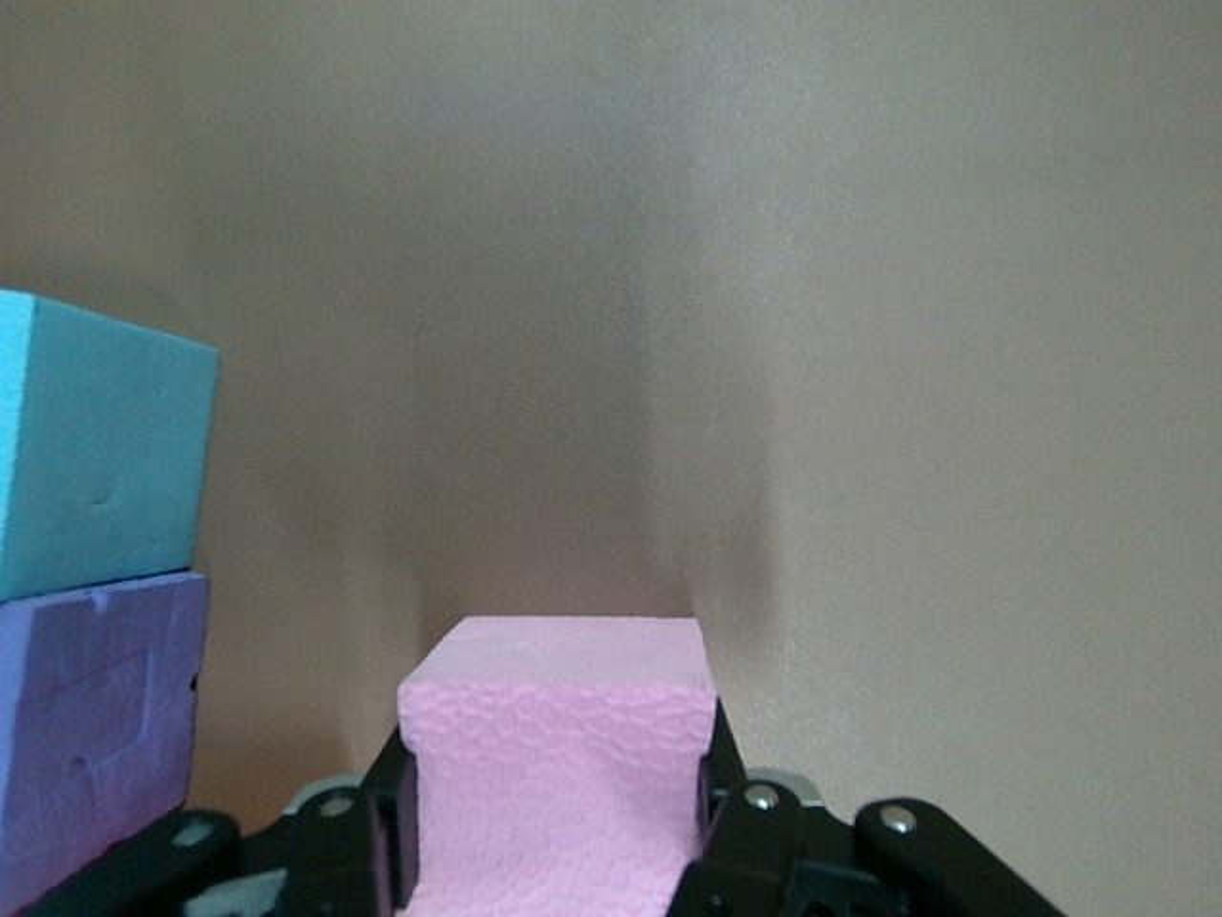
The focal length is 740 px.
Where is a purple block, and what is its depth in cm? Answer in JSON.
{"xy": [100, 663], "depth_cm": 15.8}
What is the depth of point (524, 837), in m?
0.129
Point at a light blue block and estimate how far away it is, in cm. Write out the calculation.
Pixel: (104, 396)
Opposite edges: (108, 319), (108, 581)
Span in the image = 581 - 319 = 262 px
Actual span ~ 5.8 cm
Depth = focal length * actual span / span in the image = 740 * 5.8 / 262 = 16.4 cm
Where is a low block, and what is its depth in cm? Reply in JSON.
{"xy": [558, 734], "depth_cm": 12.7}
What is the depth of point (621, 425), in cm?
19.5
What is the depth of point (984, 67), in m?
0.197
